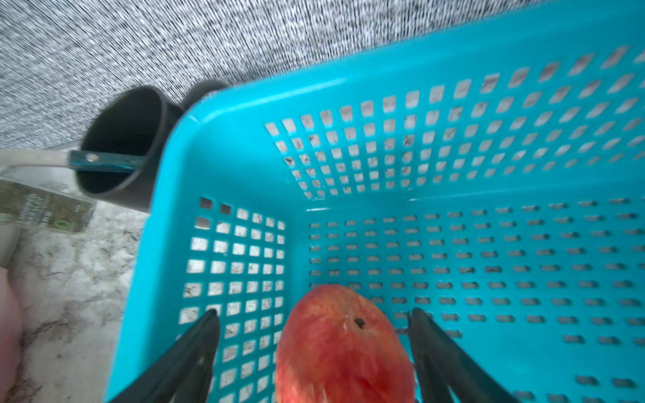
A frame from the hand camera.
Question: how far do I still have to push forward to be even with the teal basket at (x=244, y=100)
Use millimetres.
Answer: The axial distance from the jaws to the teal basket at (x=244, y=100) is 58 mm.

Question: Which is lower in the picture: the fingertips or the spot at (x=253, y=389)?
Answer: The spot at (x=253, y=389) is lower in the picture.

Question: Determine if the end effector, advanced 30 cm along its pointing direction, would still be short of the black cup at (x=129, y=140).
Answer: No

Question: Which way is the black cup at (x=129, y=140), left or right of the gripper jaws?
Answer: The black cup at (x=129, y=140) is positioned to the gripper's left.

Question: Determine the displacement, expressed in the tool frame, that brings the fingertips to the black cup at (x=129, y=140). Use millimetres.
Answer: In the gripper's frame, the offset from the fingertips to the black cup at (x=129, y=140) is 150 mm left, 44 mm up and 117 mm forward.

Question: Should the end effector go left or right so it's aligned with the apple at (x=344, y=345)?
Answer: To bring the tool in line with the apple at (x=344, y=345), nudge it right.

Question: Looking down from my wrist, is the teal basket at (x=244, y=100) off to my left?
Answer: Yes

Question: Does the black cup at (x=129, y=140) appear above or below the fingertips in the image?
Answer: The black cup at (x=129, y=140) appears above the fingertips in the image.

